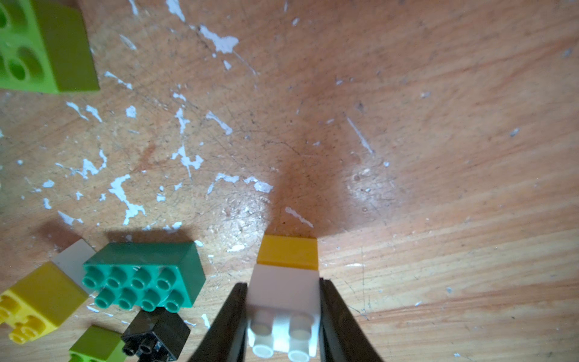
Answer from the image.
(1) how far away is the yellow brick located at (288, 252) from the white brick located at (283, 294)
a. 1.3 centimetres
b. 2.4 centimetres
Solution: b
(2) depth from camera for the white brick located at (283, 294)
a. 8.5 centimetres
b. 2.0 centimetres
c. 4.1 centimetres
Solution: a
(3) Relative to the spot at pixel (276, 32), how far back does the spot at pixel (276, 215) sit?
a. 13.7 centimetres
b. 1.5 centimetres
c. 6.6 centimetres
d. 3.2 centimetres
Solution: d
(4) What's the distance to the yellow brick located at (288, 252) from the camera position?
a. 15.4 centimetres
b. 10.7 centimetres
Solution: b
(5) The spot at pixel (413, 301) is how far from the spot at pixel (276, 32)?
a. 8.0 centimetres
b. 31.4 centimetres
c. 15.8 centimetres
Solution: c
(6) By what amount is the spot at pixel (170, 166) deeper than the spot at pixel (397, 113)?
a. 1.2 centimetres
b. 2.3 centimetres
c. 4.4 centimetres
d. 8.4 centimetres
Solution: b
